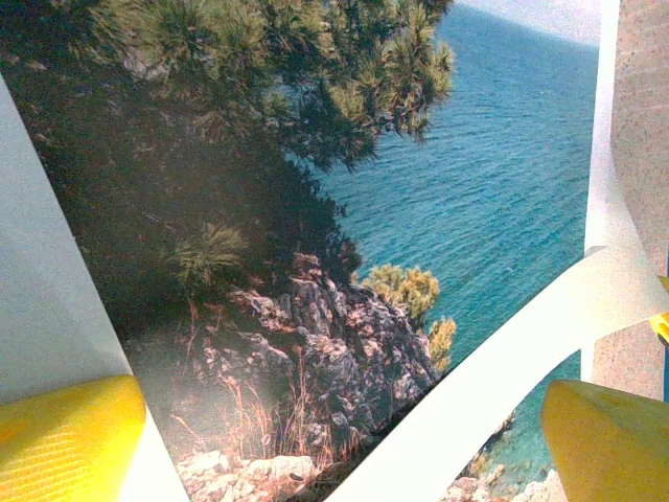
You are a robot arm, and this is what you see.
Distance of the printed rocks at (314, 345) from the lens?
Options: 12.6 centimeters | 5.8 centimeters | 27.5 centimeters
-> 12.6 centimeters
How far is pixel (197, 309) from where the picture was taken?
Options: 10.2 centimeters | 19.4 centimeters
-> 10.2 centimeters
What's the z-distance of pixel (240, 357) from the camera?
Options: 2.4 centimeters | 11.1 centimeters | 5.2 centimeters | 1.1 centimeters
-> 11.1 centimeters
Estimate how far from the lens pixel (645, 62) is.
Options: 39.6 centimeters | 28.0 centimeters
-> 28.0 centimeters
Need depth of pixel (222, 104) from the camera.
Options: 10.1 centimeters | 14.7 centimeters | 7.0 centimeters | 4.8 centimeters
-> 10.1 centimeters
